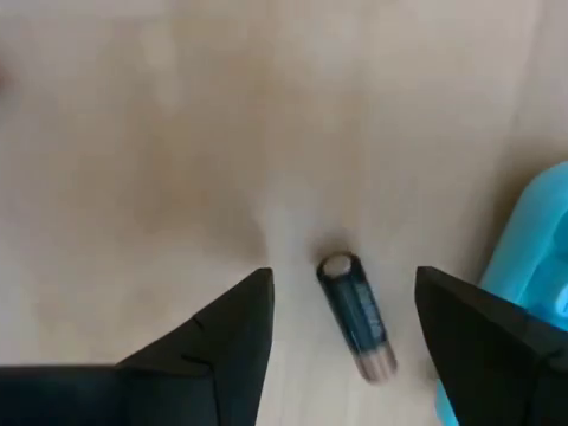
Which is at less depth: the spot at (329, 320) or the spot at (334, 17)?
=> the spot at (334, 17)
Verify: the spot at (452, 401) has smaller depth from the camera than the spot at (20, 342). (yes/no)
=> yes
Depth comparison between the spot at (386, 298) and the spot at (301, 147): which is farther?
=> the spot at (386, 298)
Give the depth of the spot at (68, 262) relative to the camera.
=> roughly 4.1 in
